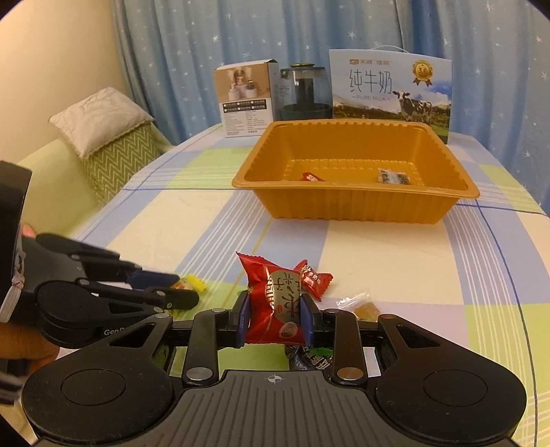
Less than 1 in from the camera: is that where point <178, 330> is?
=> No
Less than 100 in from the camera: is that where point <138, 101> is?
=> Yes
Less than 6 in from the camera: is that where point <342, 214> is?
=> No
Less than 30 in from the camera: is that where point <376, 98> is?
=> Yes
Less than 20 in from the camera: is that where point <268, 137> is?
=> Yes
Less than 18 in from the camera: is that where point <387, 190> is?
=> Yes
